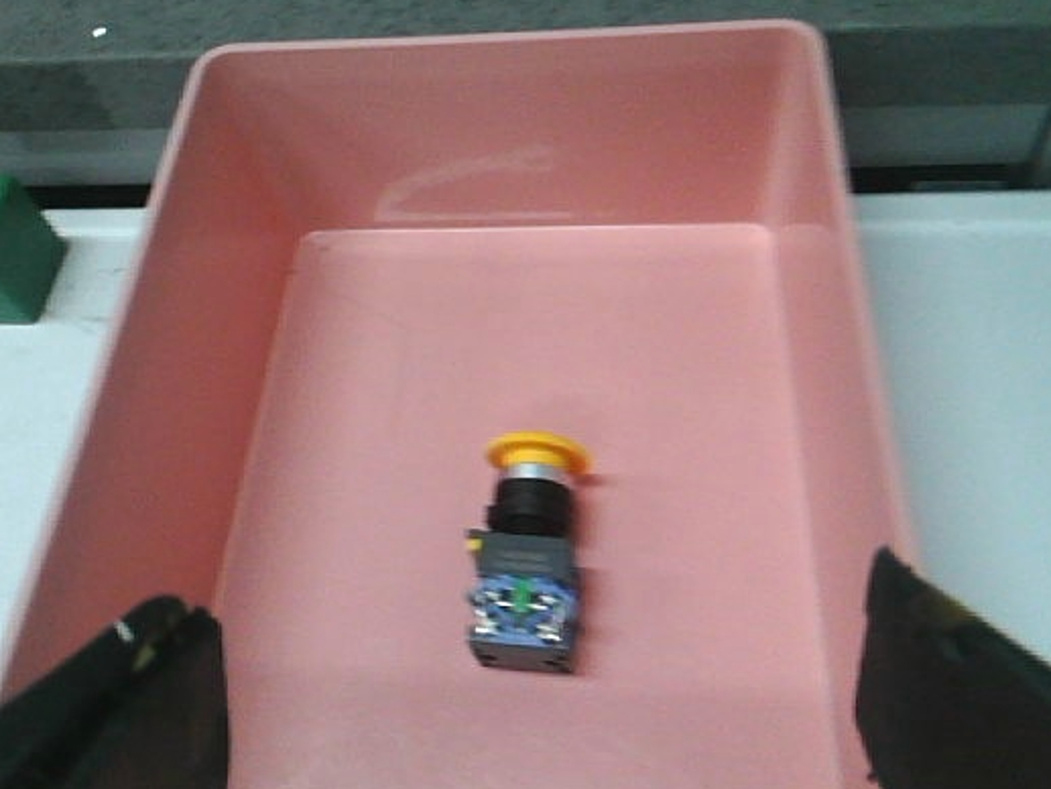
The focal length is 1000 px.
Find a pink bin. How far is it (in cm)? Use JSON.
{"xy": [423, 247], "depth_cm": 45.7}
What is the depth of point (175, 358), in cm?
35.1
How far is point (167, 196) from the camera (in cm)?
35.1
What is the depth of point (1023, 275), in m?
0.420
